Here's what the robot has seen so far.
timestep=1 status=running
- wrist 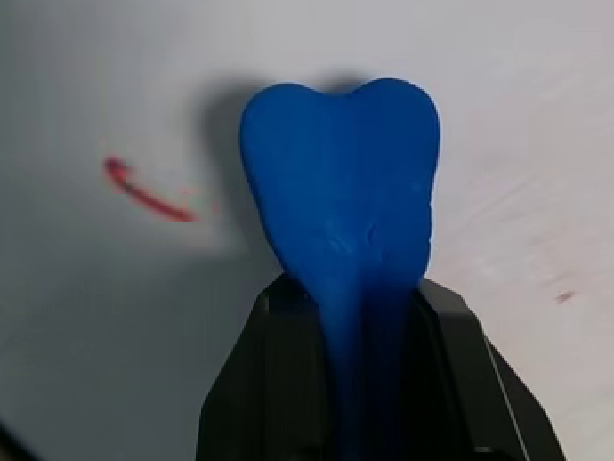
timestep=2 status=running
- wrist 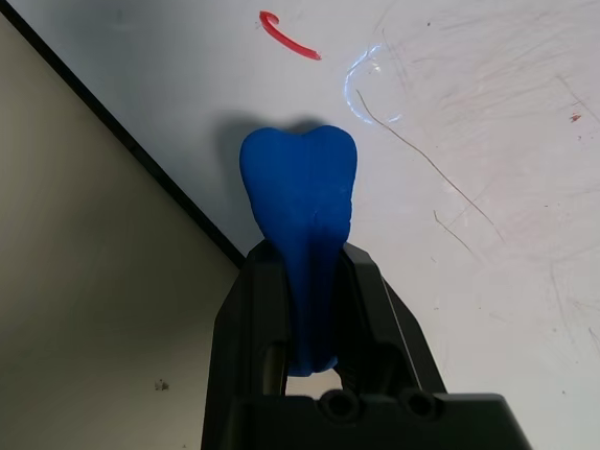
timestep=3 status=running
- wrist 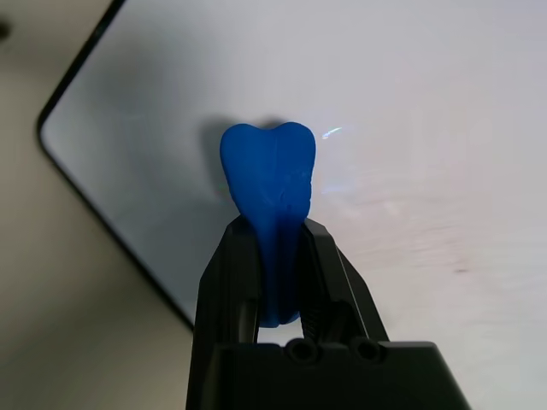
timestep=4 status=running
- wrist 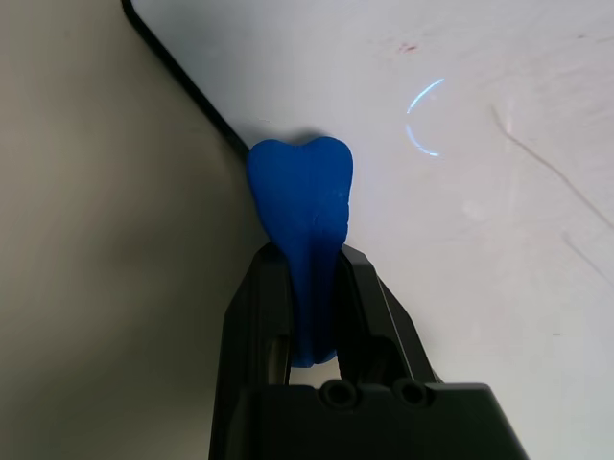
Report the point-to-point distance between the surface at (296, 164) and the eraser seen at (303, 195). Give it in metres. 0.010
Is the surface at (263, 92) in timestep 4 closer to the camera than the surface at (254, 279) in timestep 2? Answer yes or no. no
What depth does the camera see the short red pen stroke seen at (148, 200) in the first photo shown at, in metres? 0.141
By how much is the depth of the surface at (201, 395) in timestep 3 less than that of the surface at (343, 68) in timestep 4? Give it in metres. 0.054
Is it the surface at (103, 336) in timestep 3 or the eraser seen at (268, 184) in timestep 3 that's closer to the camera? eraser seen at (268, 184) in timestep 3
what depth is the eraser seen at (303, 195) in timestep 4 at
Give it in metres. 0.115
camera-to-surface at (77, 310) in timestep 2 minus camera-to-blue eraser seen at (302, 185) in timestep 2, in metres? 0.035
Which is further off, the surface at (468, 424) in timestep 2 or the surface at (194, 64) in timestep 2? surface at (194, 64) in timestep 2
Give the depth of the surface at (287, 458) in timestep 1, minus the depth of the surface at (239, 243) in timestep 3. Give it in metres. -0.023
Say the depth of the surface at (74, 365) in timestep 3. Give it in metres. 0.159
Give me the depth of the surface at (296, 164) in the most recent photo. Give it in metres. 0.113
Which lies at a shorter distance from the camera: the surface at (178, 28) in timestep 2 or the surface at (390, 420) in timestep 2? surface at (390, 420) in timestep 2
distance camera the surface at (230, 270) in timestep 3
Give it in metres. 0.090
